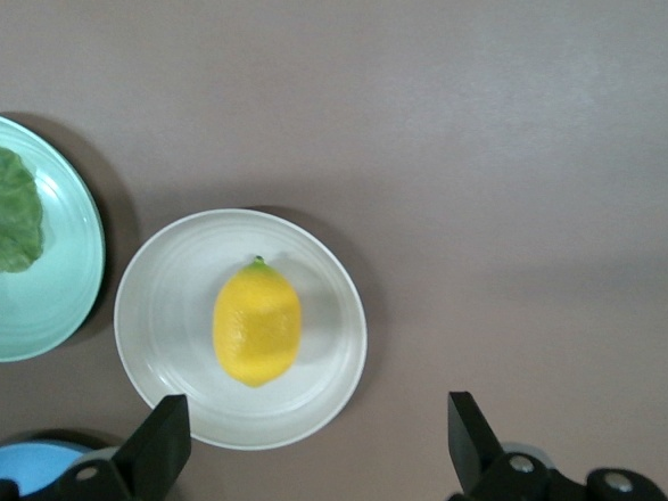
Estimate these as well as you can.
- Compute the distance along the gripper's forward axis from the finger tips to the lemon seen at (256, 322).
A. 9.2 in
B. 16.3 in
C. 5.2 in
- C
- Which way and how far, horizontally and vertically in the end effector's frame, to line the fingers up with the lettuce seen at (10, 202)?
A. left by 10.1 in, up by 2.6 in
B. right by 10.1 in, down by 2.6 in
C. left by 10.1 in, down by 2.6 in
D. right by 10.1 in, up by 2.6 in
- A
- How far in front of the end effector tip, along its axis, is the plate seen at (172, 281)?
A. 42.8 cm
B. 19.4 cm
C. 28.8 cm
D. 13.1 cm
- B
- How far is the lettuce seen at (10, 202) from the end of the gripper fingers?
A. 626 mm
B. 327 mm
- B
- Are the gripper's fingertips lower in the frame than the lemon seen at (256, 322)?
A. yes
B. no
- A
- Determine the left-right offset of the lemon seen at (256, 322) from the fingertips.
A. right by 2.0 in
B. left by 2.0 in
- B
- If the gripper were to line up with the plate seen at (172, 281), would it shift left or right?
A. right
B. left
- B
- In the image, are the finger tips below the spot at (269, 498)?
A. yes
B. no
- B
